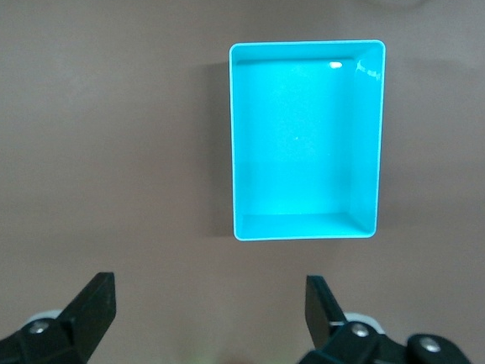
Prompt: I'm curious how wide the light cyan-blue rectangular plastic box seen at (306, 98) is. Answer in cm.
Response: 25.9 cm

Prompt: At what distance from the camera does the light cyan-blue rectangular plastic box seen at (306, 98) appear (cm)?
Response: 60.9 cm

